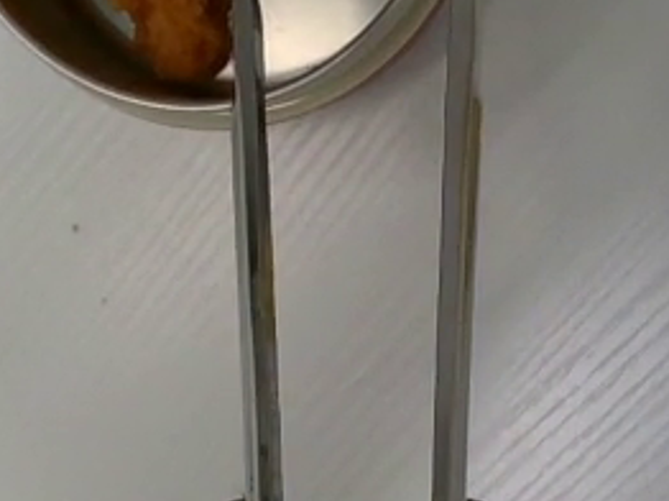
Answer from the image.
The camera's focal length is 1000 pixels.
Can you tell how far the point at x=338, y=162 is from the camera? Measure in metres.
0.268
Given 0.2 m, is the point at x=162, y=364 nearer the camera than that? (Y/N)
N
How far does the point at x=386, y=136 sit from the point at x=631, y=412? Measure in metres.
0.098
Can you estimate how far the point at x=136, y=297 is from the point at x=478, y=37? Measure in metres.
0.115
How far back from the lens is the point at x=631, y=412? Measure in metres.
0.264
